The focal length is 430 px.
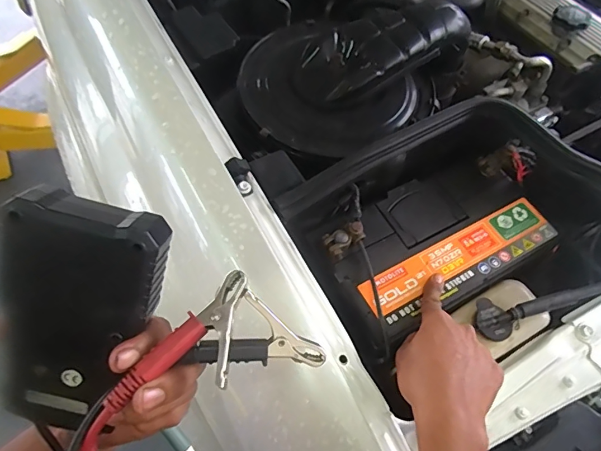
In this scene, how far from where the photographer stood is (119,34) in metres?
0.59

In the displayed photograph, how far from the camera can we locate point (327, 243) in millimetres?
518

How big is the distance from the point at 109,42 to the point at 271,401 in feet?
1.69

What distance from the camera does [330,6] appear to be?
1.10 metres

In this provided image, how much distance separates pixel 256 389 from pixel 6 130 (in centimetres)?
179.9

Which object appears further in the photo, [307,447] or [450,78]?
[450,78]

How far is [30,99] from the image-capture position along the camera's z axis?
2071mm

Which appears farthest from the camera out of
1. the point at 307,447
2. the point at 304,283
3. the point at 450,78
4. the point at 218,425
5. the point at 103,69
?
the point at 450,78

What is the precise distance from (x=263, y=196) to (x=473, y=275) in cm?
27.4

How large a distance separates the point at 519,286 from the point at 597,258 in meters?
0.10

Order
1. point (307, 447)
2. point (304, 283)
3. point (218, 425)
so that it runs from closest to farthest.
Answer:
point (307, 447) → point (304, 283) → point (218, 425)

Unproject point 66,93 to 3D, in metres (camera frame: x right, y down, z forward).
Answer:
(-0.393, -0.221, 0.730)

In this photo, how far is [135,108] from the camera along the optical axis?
1.805 feet

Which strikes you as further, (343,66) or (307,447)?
(343,66)

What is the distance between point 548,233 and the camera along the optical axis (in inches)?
22.08

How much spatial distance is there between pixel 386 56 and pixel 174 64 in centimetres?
30.6

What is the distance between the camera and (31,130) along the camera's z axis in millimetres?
1758

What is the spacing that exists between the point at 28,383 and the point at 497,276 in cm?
49.2

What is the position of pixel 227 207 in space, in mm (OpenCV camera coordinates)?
(-80, -19, 475)

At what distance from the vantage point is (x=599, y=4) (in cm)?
90.2

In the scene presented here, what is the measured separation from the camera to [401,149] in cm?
54.5

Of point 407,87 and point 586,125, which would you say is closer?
point 407,87

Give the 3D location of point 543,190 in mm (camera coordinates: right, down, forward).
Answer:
(336, -48, 589)
